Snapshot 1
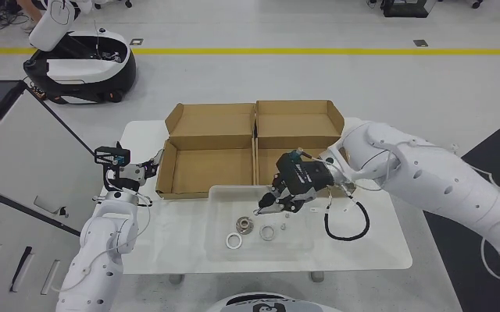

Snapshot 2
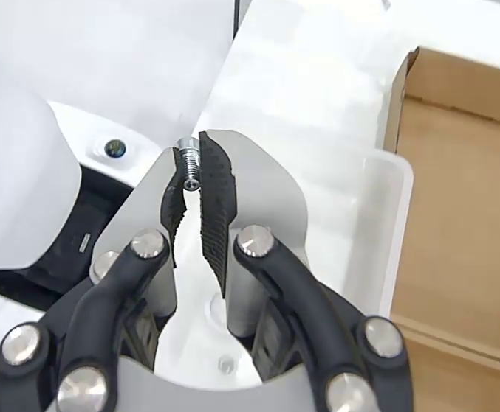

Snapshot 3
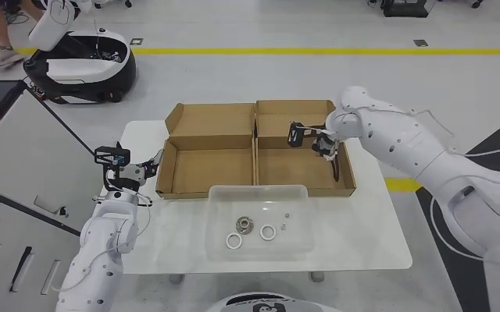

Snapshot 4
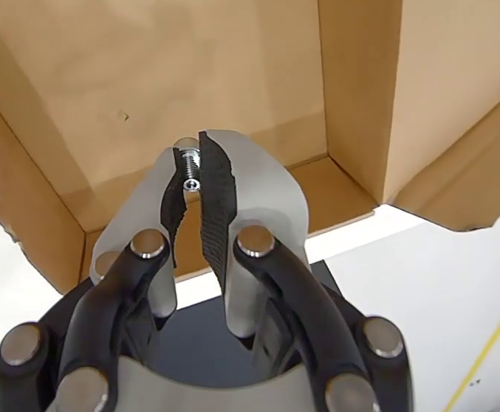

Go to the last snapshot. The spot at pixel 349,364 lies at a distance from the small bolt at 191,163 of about 80 millimeters.
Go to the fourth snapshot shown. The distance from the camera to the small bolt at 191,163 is 123 millimeters.
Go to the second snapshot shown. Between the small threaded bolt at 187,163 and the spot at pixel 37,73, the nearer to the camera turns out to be the small threaded bolt at 187,163.
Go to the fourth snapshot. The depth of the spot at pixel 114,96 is 205 millimeters.
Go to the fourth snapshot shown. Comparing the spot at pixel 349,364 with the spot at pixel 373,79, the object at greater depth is the spot at pixel 373,79.
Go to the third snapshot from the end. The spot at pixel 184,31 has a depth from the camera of 1240 millimeters.
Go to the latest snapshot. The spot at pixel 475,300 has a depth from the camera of 2456 millimeters.
